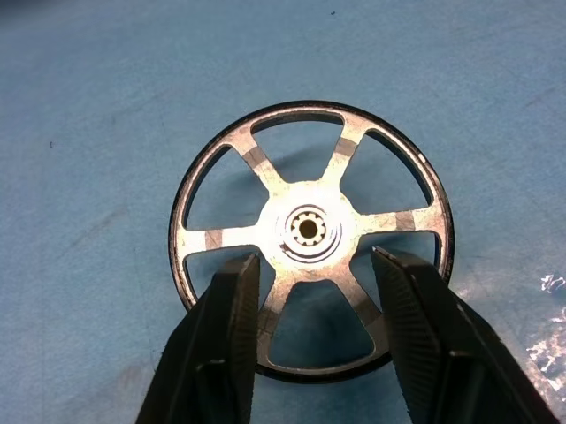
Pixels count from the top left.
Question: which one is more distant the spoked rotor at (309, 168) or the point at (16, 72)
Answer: Probably the point at (16, 72).

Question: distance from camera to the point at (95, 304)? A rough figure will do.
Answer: It's roughly 13 centimetres from the lens.

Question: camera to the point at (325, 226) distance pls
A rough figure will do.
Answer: That's 10 centimetres.

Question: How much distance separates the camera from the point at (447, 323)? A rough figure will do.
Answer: The depth is 7 centimetres.

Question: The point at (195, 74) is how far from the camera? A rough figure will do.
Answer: Somewhere near 19 centimetres.

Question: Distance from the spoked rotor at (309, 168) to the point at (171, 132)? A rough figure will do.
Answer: They're about 7 centimetres apart.

